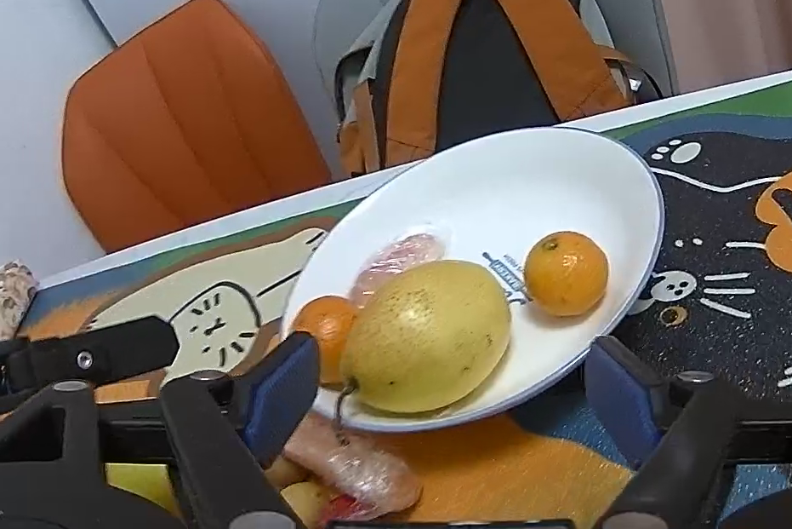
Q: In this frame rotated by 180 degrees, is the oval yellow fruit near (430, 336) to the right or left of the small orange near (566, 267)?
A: Right.
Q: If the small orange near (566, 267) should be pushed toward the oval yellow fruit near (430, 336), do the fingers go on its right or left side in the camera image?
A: Right.
